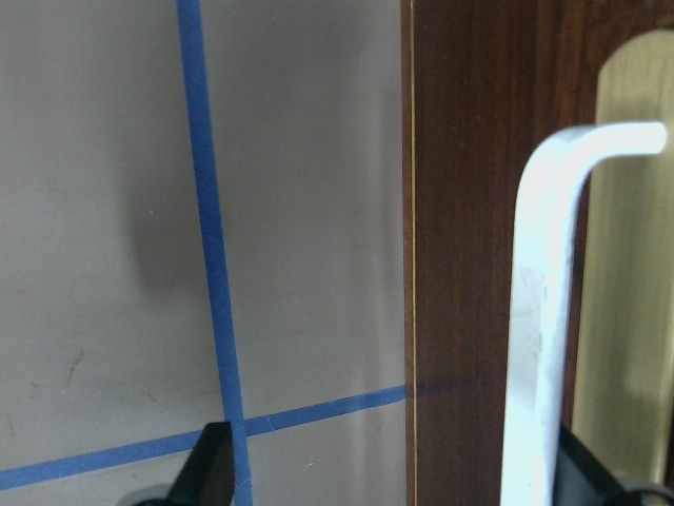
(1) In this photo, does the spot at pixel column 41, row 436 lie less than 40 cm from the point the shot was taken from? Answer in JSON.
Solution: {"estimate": true}
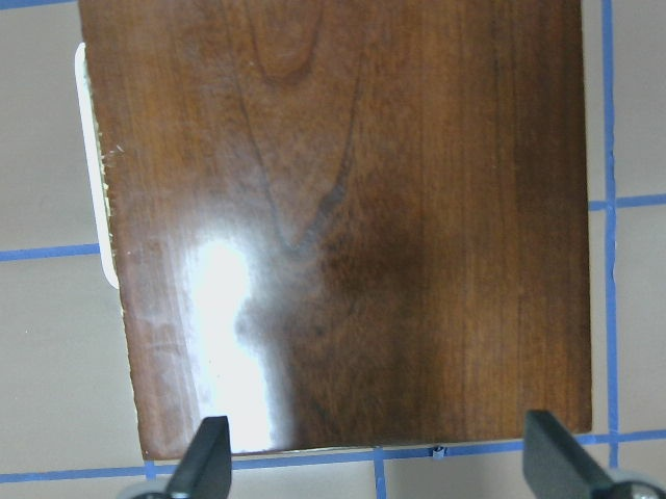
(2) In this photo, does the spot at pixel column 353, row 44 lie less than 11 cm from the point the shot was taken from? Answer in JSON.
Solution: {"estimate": false}
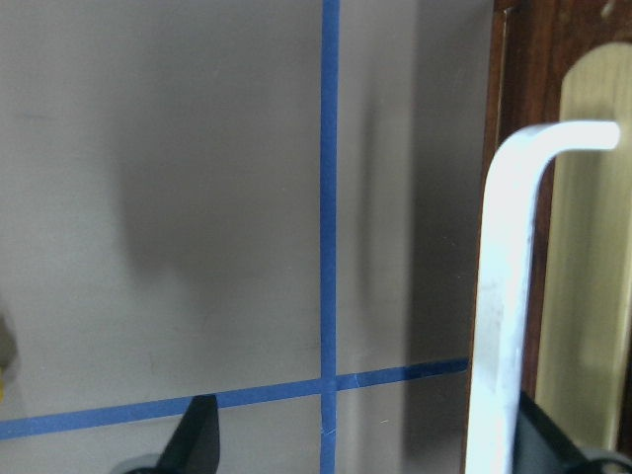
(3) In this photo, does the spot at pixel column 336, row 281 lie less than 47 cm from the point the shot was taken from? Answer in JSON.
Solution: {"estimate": true}
